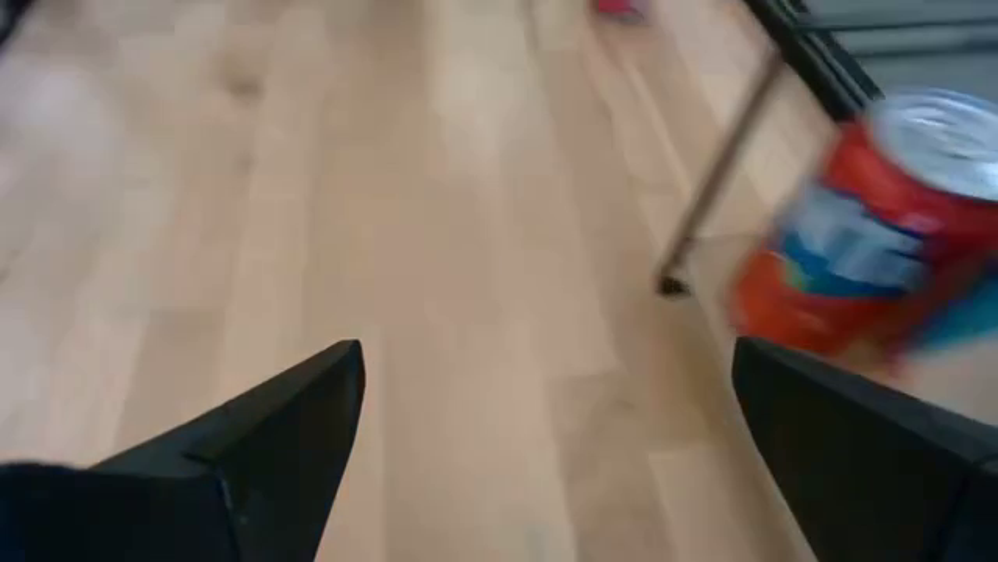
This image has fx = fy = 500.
Horizontally speaking, is the can at (875, 250) right of the tool tip? Yep.
Horizontally speaking, is the silver lid at (933, 125) right of the tool tip? Yep.
Is the gripper going to be short of the silver lid at (933, 125) even after moving 19 centimetres in the direction it points? Nope.
What's the approach-axis offset to the can at (875, 250) from the fingertips? Reply in plain English. Only counting the approach direction, the can at (875, 250) is forward of the fingertip plane by 7.3 centimetres.
